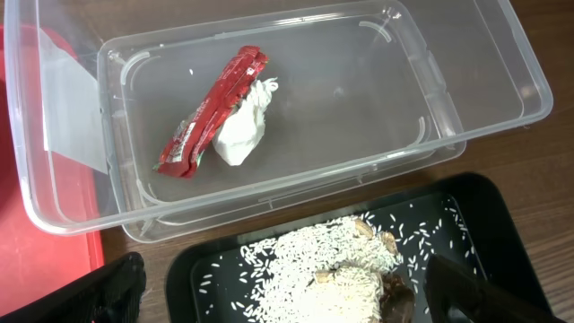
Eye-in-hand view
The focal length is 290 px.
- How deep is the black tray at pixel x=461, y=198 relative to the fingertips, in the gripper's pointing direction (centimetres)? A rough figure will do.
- Approx. 15 cm
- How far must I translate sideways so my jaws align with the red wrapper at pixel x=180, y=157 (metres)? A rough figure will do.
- Left 0.07 m
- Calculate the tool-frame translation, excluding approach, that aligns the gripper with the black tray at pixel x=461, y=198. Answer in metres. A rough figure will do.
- Right 0.16 m, then down 0.07 m
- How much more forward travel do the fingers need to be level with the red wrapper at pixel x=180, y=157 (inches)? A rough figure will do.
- Approx. 5 in
